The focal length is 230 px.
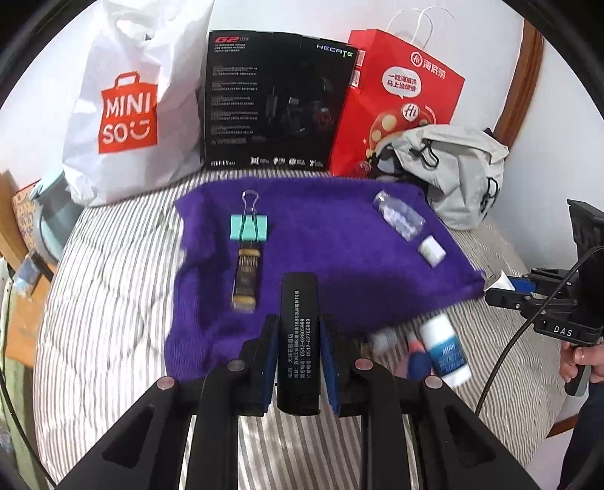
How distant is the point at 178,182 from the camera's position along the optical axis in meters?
0.320

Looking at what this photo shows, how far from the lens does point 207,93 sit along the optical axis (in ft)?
0.790

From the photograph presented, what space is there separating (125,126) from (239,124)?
0.550 ft

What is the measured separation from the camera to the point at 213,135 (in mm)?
297

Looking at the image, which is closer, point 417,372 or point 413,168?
point 417,372

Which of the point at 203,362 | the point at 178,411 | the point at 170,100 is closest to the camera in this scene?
the point at 178,411

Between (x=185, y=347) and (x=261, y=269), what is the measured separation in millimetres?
119

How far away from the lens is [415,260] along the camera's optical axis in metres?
0.283

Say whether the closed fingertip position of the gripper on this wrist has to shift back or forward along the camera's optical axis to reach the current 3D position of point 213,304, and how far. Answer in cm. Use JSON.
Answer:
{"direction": "forward", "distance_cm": 5.6}

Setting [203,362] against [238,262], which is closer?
[203,362]

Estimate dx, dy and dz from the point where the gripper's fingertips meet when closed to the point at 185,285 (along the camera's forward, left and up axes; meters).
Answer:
(0.045, 0.093, 0.015)

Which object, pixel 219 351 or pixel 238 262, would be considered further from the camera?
pixel 238 262

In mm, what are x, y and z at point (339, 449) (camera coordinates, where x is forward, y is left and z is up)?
(141, -34, -155)

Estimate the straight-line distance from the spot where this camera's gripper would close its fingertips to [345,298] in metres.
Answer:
0.112

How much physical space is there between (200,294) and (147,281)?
0.294 ft

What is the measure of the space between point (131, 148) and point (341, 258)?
0.297m

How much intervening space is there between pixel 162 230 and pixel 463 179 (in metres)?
0.456

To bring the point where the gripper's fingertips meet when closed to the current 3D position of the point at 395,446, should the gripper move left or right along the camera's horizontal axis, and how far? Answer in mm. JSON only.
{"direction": "right", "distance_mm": 25}

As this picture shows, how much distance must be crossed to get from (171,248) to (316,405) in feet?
0.757

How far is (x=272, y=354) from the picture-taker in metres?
0.092

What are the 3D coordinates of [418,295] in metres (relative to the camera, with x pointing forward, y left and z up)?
(0.248, -0.143, -0.041)

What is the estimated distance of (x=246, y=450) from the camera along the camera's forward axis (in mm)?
133

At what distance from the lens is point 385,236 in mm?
304

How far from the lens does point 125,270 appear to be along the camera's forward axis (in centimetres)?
21.2

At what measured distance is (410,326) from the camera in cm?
22.6

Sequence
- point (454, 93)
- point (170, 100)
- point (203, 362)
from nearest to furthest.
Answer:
point (203, 362) → point (170, 100) → point (454, 93)

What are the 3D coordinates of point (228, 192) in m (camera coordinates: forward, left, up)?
(0.273, 0.087, 0.087)
